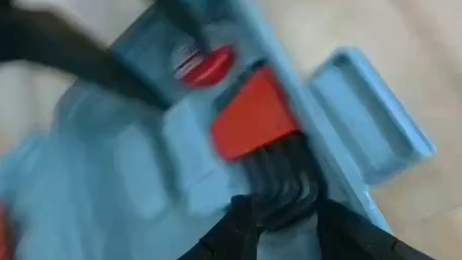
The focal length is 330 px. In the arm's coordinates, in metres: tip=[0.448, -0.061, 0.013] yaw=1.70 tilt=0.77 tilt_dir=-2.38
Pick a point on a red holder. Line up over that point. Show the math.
Red holder: pixel (254, 112)
Where the gripper would land: (303, 216)
Offset right in the picture ≈ -0.016 m
Offset up in the picture ≈ 0.039 m
Picture right, in the arm's axes = (cos(yaw), sin(yaw)) = (cos(1.70), sin(1.70)) = (-0.129, 0.992)
Picture up, in the arm's axes = (-sin(yaw), cos(yaw)) = (-0.992, -0.129)
Move = offset right × picture right + offset up × picture up = -0.016 × (-0.129, 0.992) + 0.039 × (-0.992, -0.129) = (-0.037, -0.021) m
Goal = tip + move = (0.448, -0.061) + (-0.037, -0.021) = (0.411, -0.082) m
Distance to move = √((-0.037)² + (-0.021)²) = 0.043 m
Lined up to begin with (within 0.02 m)? 0.043 ≥ 0.02, so no
